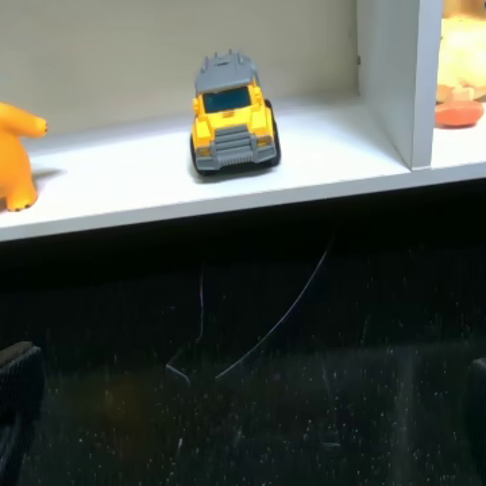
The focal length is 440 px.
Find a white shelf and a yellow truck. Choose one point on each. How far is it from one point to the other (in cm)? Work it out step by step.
White shelf: pixel (119, 189), depth ≈ 33.7 cm
Yellow truck: pixel (234, 115), depth ≈ 30.7 cm
Offset in the image plane ≈ 10.0 cm
Depth offset = 33.7 - 30.7 = 3.0 cm
Distance = √(offset in the image plane² + depth offset²) = √(10.0² + 3.0²) = 10.4 cm
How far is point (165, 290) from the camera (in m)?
0.374
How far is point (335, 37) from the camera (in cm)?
41.1
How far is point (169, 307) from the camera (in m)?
0.356
